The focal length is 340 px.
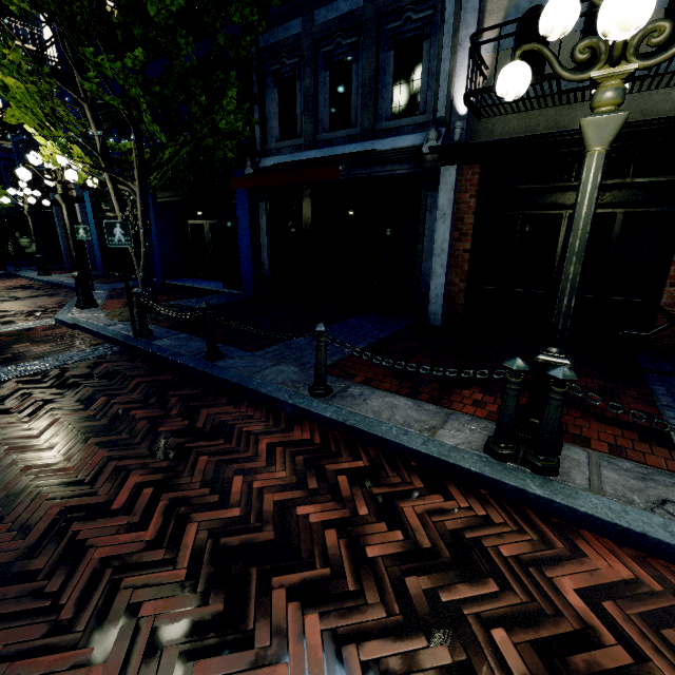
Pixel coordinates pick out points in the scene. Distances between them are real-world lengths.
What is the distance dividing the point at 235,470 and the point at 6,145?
2993cm

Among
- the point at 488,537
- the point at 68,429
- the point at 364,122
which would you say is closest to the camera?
the point at 488,537

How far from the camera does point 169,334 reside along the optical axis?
6.27 meters

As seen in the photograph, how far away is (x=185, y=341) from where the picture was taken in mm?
5906

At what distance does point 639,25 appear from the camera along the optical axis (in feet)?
5.77

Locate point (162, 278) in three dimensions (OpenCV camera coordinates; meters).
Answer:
(-6.64, -2.23, 12.84)

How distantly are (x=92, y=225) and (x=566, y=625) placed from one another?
62.8ft

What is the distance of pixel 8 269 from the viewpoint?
1672 centimetres

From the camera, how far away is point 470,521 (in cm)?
241

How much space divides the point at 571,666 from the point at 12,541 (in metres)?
3.32

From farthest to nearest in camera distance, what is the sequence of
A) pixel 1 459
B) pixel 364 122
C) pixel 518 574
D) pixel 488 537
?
pixel 364 122, pixel 1 459, pixel 488 537, pixel 518 574

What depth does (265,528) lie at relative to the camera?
2.34m

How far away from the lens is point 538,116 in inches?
229

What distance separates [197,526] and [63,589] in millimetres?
737

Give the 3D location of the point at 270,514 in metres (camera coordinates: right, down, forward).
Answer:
(-0.49, 1.29, 2.46)

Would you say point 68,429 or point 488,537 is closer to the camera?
point 488,537

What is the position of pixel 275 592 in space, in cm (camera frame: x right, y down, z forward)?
(-35, 145, 192)

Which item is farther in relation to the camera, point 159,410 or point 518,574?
point 159,410

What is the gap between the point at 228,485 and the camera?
274cm

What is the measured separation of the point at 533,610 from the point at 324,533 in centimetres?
126

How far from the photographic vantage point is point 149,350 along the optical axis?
540cm

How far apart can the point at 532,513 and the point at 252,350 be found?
4277 millimetres

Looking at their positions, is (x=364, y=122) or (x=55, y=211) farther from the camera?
(x=55, y=211)
